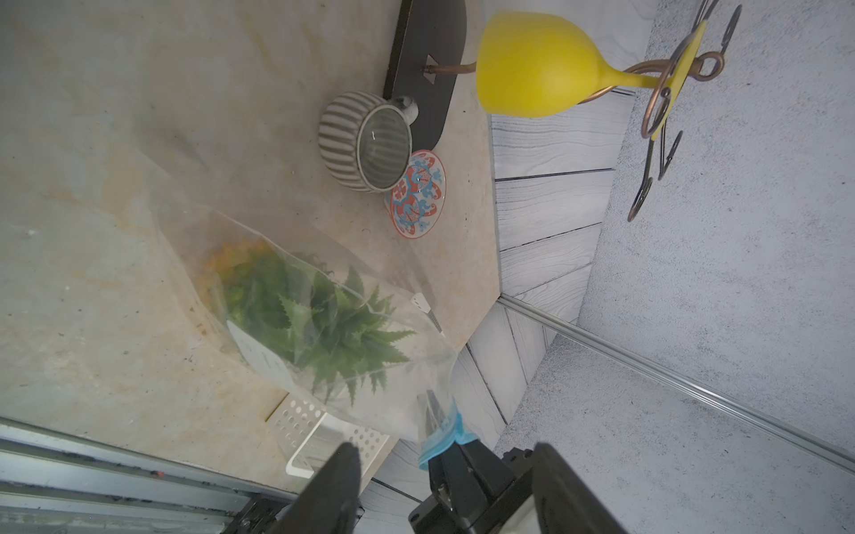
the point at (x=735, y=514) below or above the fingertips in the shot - below
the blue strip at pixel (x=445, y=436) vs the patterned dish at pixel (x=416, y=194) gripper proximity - the blue strip
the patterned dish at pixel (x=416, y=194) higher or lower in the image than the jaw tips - higher
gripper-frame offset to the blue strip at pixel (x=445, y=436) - 0.2 inches to the right, 3.7 inches down, 3.1 inches forward
